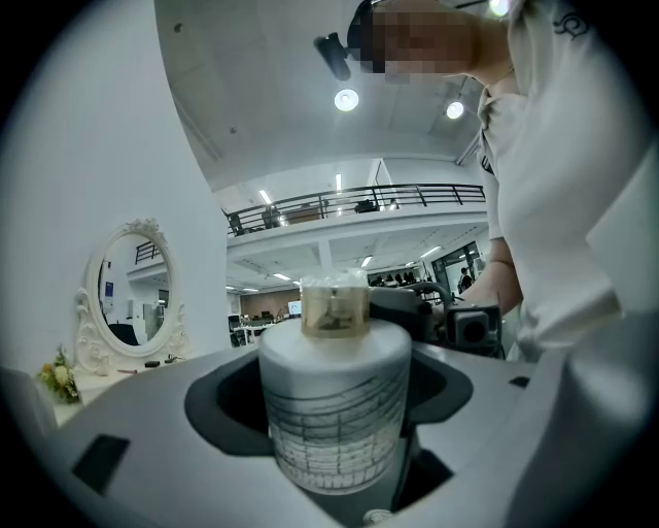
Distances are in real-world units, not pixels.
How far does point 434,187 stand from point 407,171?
33.79 inches

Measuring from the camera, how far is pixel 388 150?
3.746m

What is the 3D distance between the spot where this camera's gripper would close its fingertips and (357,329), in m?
0.032

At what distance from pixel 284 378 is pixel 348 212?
3.913 m

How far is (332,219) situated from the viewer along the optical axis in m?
3.195

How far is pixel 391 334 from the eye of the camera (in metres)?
0.083

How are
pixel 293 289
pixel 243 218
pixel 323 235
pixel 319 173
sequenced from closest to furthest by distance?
pixel 323 235
pixel 243 218
pixel 319 173
pixel 293 289

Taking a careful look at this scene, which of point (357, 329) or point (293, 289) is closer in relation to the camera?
point (357, 329)

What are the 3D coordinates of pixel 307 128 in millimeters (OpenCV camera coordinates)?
(-579, -3495, 3230)

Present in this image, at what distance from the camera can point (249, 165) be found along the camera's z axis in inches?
149.83

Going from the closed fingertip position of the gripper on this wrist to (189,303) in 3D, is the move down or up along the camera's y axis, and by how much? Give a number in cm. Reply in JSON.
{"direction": "down", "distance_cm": 19.9}

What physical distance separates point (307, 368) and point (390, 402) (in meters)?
0.050

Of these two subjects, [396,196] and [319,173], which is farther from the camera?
[319,173]

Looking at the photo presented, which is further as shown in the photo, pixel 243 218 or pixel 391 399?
pixel 243 218

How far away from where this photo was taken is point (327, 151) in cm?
377.2

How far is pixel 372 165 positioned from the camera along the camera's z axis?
14.217ft

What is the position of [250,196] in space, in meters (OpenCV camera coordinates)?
(-2.640, -2.258, 4.622)

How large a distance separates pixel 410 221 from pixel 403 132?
2733mm

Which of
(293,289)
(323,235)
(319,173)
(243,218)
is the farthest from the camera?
(293,289)

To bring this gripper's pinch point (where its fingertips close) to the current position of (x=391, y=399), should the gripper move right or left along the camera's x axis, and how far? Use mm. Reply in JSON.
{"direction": "right", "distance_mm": 25}

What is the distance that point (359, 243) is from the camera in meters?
3.633

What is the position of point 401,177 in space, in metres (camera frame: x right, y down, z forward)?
(1.934, -2.343, 3.693)

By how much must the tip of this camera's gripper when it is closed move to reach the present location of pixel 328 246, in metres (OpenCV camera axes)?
(-0.026, -0.392, 2.953)

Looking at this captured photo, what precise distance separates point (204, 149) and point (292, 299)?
5.945 m

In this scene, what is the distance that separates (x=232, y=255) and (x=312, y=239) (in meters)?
2.018

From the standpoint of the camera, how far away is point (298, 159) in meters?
3.890

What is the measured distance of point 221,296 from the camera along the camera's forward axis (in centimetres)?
114.9
